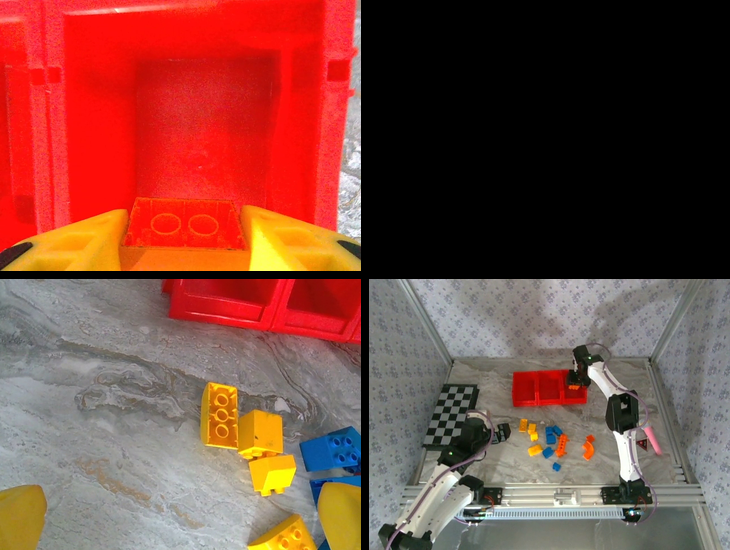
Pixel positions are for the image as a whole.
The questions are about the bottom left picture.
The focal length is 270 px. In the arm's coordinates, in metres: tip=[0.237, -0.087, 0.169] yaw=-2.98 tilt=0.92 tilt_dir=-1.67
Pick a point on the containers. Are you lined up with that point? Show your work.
Containers: at (225, 309)
Spot straight below the gripper: (122, 513)
Error right in the image ≈ 0.089 m
Error up in the image ≈ 0.203 m
Image right, in the arm's axes = (cos(yaw), sin(yaw)) = (cos(-2.98), sin(-2.98)) = (-0.987, -0.161)
Image up, in the arm's axes = (-sin(yaw), cos(yaw)) = (0.161, -0.987)
Move = error right × image right + error up × image up = 0.089 × (-0.987, -0.161) + 0.203 × (0.161, -0.987) = (-0.055, -0.215) m
Target = tip + move = (0.237, -0.087) + (-0.055, -0.215) = (0.182, -0.302) m
Distance to move = √((-0.055)² + (-0.215)²) = 0.222 m
Lined up (within 0.02 m)? 0.222 ≥ 0.02, so no
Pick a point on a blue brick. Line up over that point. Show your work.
Blue brick: at (340, 449)
Spot straight below the gripper: (122, 513)
Error right in the image ≈ 0.208 m
Error up in the image ≈ 0.060 m
Image right, in the arm's axes = (cos(yaw), sin(yaw)) = (cos(-2.98), sin(-2.98)) = (-0.987, -0.161)
Image up, in the arm's axes = (-sin(yaw), cos(yaw)) = (0.161, -0.987)
Move = error right × image right + error up × image up = 0.208 × (-0.987, -0.161) + 0.060 × (0.161, -0.987) = (-0.196, -0.093) m
Target = tip + move = (0.237, -0.087) + (-0.196, -0.093) = (0.041, -0.180) m
Distance to move = √((-0.196)² + (-0.093)²) = 0.217 m
Lined up before moving (within 0.02 m)? 0.217 ≥ 0.02, so no
